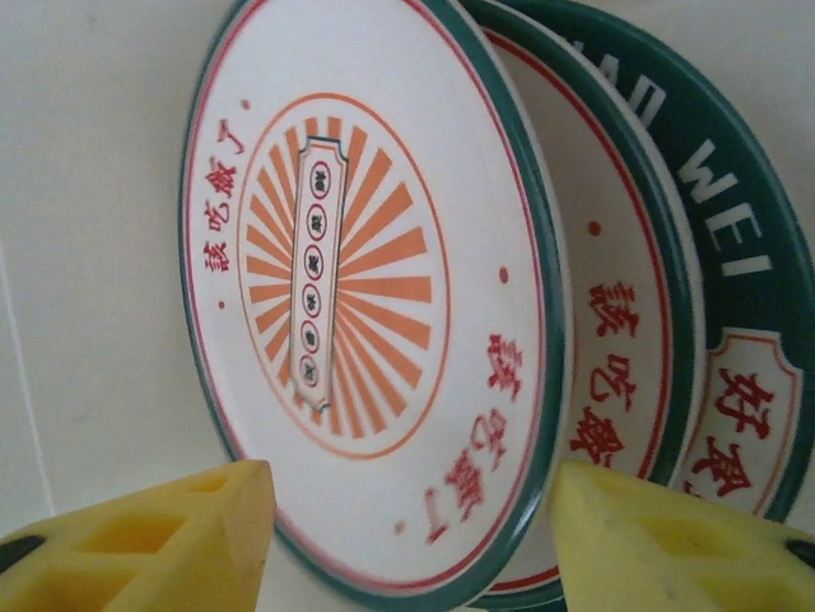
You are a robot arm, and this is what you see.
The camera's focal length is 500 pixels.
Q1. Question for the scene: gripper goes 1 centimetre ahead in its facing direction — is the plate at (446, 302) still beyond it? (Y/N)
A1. Y

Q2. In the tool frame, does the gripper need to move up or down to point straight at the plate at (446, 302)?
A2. up

